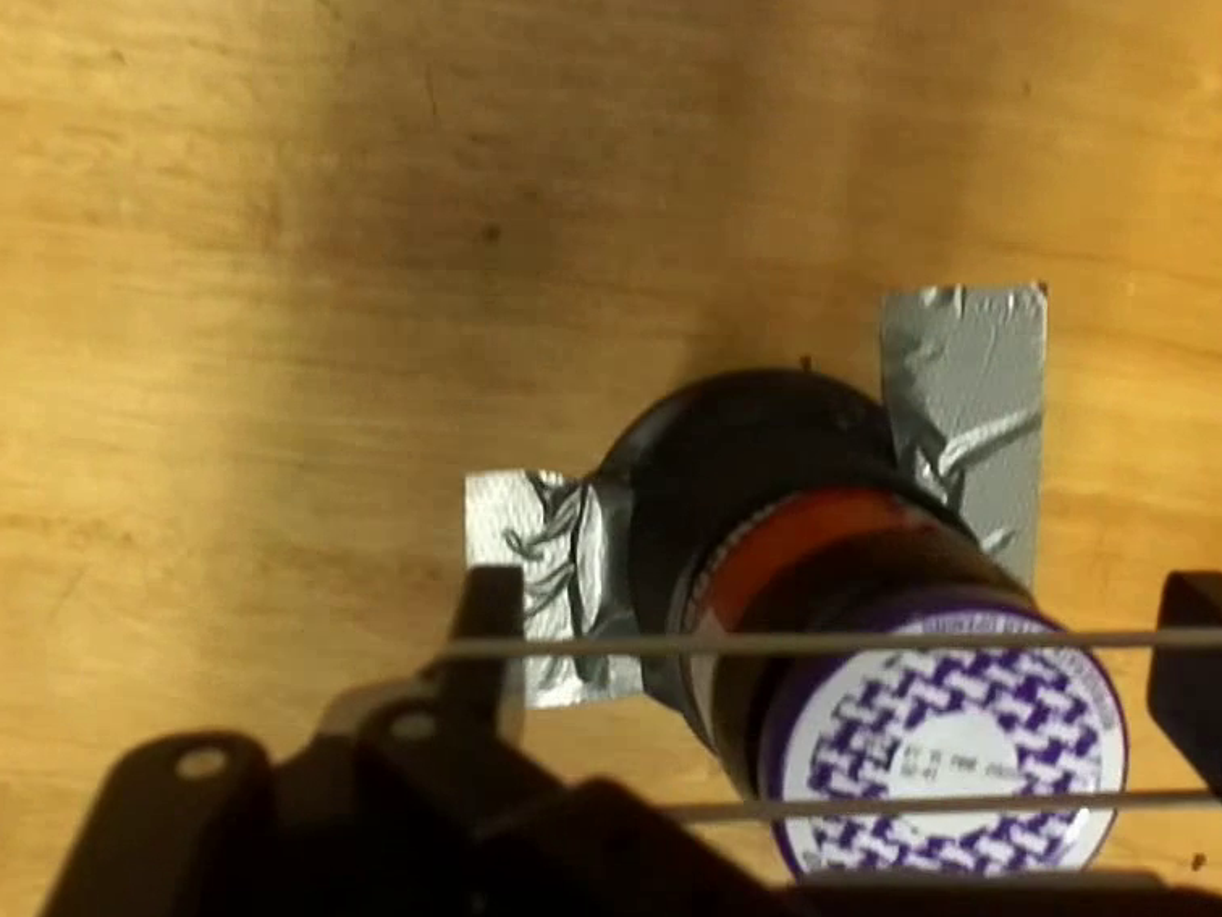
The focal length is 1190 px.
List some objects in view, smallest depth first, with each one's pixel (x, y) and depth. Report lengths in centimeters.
- black round holder: [713, 460]; 30.2 cm
- silver duct tape strip: [962, 372]; 33.7 cm

